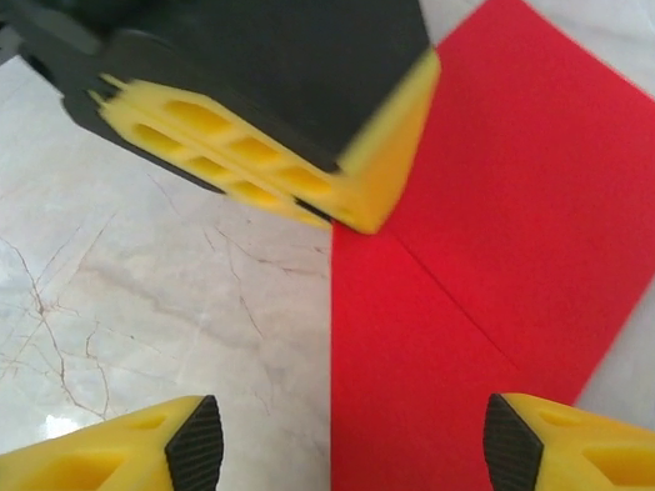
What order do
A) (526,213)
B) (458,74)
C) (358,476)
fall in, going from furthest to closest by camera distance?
(458,74) → (526,213) → (358,476)

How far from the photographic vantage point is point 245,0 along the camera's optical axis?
64 mm

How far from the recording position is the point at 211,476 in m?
0.090

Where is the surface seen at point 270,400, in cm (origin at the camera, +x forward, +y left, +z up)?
(14.3, 1.6, -4.5)

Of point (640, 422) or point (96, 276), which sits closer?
point (640, 422)

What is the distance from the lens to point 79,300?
15.8cm

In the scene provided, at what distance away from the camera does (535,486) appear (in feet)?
0.226

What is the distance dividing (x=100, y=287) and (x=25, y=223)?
0.128 ft

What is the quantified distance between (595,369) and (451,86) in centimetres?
10.7

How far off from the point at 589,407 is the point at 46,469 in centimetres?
13.2

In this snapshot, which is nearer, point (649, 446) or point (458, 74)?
point (649, 446)

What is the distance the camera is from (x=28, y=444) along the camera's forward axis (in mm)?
142

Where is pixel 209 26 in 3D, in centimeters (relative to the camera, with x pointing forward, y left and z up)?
(6.1, 1.5, 2.7)

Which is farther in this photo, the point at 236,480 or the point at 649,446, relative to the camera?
the point at 236,480

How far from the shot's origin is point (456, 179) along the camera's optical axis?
164mm

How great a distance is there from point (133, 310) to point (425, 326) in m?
0.091

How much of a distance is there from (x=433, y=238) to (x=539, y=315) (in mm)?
40

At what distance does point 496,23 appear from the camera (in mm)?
190

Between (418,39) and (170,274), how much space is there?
10.8 cm

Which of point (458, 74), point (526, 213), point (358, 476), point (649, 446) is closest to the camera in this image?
point (649, 446)

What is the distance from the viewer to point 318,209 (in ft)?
0.365

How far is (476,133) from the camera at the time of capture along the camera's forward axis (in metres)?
0.171

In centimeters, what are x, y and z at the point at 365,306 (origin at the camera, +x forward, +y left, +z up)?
(15.0, -1.2, -1.9)
